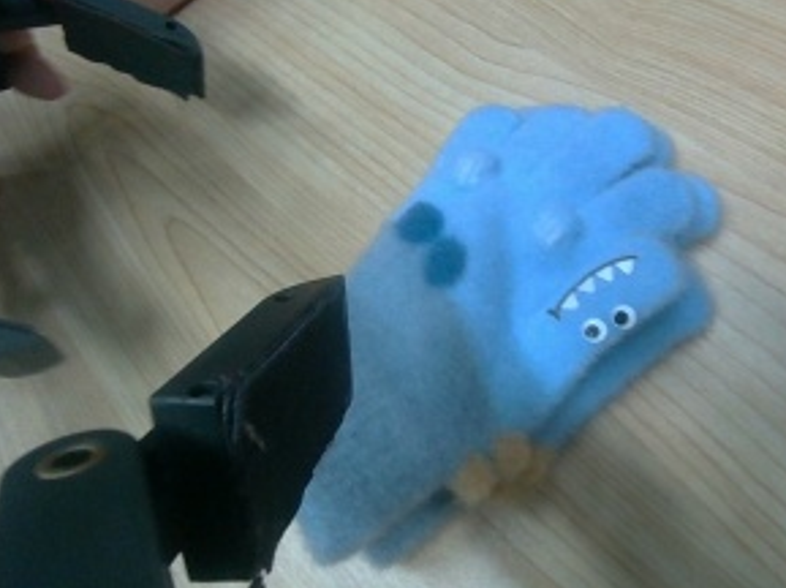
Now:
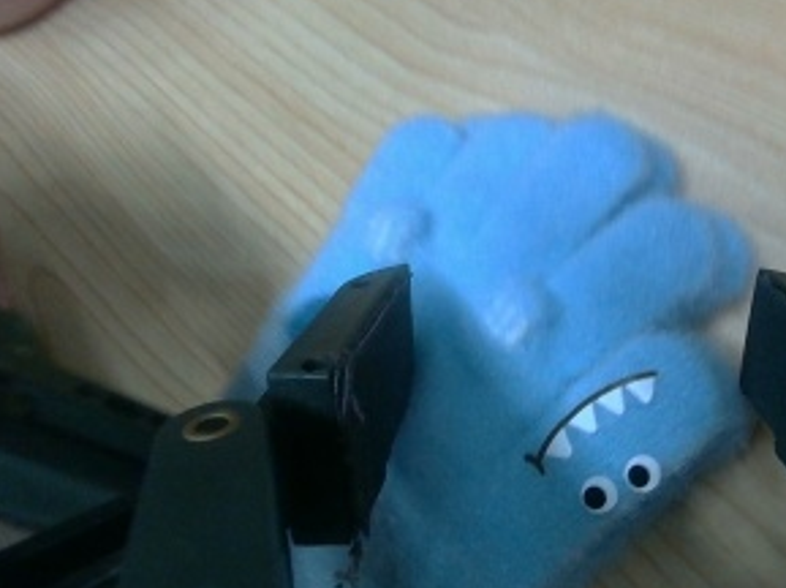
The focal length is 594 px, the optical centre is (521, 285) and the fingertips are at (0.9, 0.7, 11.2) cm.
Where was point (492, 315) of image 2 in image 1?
[538, 225]
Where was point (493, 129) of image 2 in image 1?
[543, 116]
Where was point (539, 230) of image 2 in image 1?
[574, 178]
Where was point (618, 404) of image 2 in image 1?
[609, 275]
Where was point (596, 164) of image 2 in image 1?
[617, 143]
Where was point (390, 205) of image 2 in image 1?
[471, 152]
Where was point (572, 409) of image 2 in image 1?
[579, 280]
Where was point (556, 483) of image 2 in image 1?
[567, 325]
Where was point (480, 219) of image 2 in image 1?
[533, 167]
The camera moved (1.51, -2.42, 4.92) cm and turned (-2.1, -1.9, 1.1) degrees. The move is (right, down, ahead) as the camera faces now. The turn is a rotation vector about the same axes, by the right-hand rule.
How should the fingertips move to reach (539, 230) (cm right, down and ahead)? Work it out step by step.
Same point in image 1: (574, 178)
Lens distortion: small
Corrected for the turn = (574, 178) rotated by (2.1, 1.9, -1.1) degrees = (592, 154)
Shift in y = 154 - 230 = -76 px
Pixels from centre = 154 - 285 = -131 px
Depth = (focal length * move down - pixels from centre * move ahead) / shift = (594 * (-2.42) - (-131) * 4.92) / (-76) = (-1437.48 - (-644.52)) / (-76) = -792.96 / (-76) = 10.4 cm
Right of the camera = (x - centre x) * depth / focal length = (539 - 521) * 10.4 / 594 = 0.3 cm
Down from the camera = (y - centre y) * depth / focal length = (230 - 285) * 10.4 / 594 = -1.0 cm
Offset = (right, down, depth) - fingertips = (0.3, -1.0, 10.4) - (0.9, 0.7, 11.2) = (-0.6, -1.7, -0.8) cm
Is that point where the fingertips would close? maybe
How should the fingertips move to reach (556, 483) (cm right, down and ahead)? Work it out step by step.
Same point in image 1: (567, 325)
Lens distortion: small
Corrected for the turn = (567, 325) rotated by (2.1, 1.9, -1.1) degrees = (587, 302)
Shift in y = 302 - 483 = -181 px
Pixels from centre = 302 - 285 = 17 px
Depth = (focal length * move down - pixels from centre * move ahead) / shift = (594 * (-2.42) - 17 * 4.92) / (-181) = (-1437.48 - 83.64) / (-181) = -1521.12 / (-181) = 8.4 cm
Right of the camera = (x - centre x) * depth / focal length = (556 - 521) * 8.4 / 594 = 0.5 cm
Down from the camera = (y - centre y) * depth / focal length = (483 - 285) * 8.4 / 594 = 2.8 cm
Offset = (right, down, depth) - fingertips = (0.5, 2.8, 8.4) - (0.9, 0.7, 11.2) = (-0.4, 2.1, -2.8) cm
Is that point where the fingertips would close? maybe
